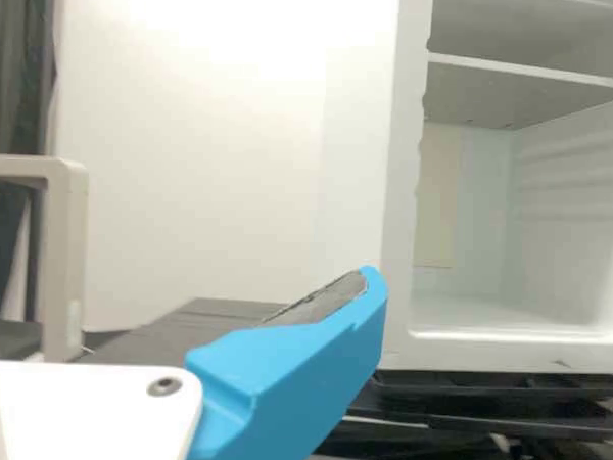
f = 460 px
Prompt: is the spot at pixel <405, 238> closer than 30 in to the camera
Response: yes

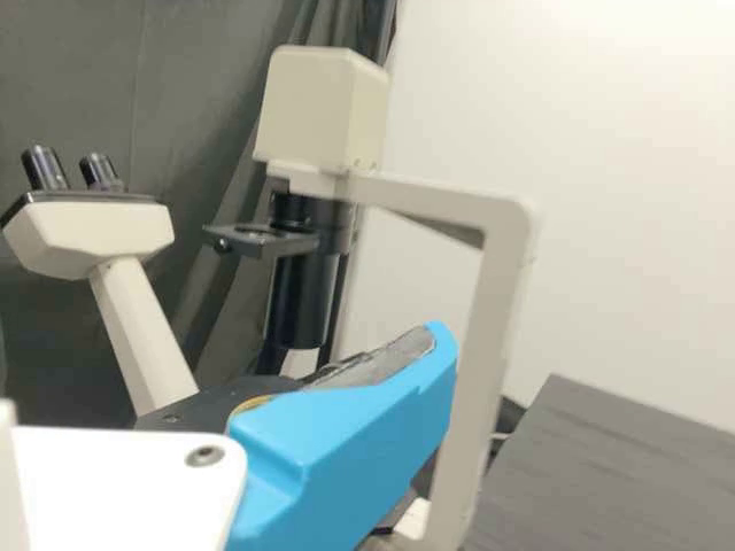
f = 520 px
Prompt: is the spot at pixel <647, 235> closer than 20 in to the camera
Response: no

